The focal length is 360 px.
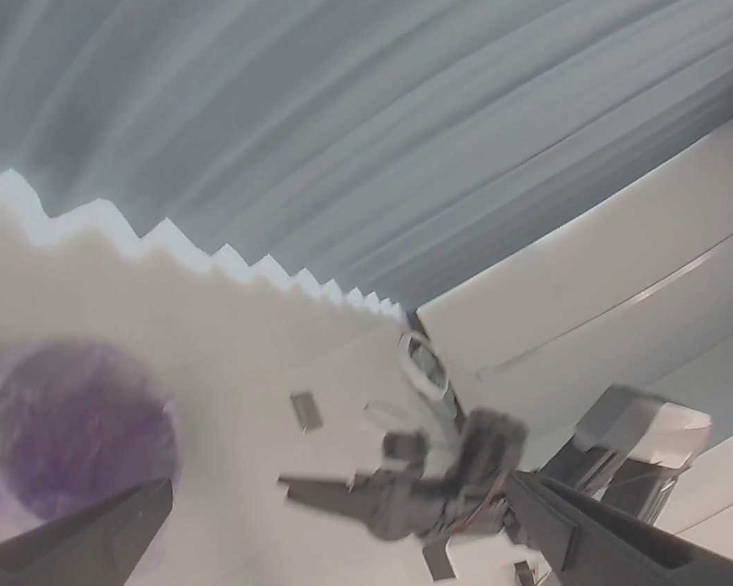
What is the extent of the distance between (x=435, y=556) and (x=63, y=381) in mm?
1329

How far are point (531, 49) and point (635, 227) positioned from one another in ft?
5.587

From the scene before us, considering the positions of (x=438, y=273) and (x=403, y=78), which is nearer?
(x=403, y=78)

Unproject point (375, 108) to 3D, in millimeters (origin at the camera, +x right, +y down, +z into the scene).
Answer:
(26, -416, 770)

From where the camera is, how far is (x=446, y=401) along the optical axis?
2.089m

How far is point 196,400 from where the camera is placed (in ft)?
2.344

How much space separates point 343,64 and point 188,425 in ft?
2.540

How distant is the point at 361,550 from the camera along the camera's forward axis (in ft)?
2.883

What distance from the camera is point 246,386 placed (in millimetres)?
863

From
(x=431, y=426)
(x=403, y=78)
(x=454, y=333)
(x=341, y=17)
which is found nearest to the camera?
(x=341, y=17)

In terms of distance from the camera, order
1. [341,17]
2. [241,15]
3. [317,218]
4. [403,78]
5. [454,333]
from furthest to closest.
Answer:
[454,333]
[317,218]
[403,78]
[341,17]
[241,15]

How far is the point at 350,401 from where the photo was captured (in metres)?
1.248

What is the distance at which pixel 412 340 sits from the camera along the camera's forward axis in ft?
7.219

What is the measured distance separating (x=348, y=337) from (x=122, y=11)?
1.302 meters

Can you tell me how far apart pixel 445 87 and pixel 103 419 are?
0.916m

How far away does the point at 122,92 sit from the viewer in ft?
1.615

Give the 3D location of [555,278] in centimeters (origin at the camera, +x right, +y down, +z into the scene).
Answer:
(116.2, -9.1, 211.2)

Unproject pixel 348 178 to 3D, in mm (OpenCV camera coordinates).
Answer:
(-44, -302, 934)

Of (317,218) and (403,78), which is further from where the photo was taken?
(317,218)

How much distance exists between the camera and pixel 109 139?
531 millimetres

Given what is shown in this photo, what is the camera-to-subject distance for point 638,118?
3.925 feet

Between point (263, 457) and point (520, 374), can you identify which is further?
point (520, 374)

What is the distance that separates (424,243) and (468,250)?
1.344 feet
